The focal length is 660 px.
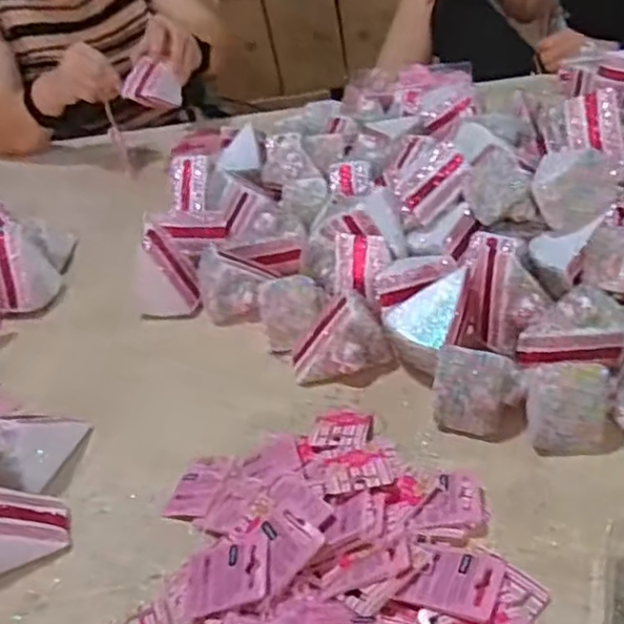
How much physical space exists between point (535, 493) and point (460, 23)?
1387 mm

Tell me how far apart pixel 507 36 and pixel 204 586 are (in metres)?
1.505

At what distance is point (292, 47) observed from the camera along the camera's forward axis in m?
2.529

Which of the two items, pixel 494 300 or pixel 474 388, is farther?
pixel 494 300

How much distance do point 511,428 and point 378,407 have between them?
11.5 centimetres

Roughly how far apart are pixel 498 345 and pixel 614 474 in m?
0.157

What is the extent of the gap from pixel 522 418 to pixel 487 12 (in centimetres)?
132.7

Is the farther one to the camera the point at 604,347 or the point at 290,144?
the point at 290,144

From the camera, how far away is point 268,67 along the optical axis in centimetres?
252.5

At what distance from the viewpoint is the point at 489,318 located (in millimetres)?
579

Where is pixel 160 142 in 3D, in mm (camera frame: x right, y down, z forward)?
(-246, -278, 1208)

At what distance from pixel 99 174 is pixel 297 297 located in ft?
1.961

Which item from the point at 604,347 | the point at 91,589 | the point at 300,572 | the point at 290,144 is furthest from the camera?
the point at 290,144

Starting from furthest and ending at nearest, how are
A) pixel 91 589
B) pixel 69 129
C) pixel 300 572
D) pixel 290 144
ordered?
pixel 69 129
pixel 290 144
pixel 91 589
pixel 300 572

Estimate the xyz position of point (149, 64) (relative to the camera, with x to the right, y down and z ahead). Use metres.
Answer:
(-0.229, -0.357, 1.070)

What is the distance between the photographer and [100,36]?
1.376 meters

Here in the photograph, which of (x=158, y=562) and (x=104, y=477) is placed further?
(x=104, y=477)

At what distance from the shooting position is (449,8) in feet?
5.170

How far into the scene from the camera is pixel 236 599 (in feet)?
1.339

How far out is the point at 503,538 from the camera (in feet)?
1.411

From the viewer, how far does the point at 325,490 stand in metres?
0.463

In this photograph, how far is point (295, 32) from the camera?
252.3 centimetres

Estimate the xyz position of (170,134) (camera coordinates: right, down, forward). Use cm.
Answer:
(-23.5, -29.9, 124.3)
